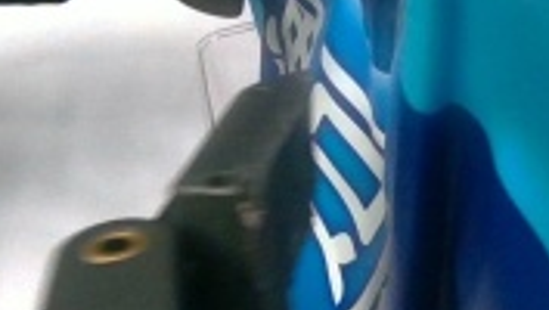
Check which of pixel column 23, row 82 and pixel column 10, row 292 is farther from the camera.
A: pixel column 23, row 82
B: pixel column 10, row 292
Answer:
A
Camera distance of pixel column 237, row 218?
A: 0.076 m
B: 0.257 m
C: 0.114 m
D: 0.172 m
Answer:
A
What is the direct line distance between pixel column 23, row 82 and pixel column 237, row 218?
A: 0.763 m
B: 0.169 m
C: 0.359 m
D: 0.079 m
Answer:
C
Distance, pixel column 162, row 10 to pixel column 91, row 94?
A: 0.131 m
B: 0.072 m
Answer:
B
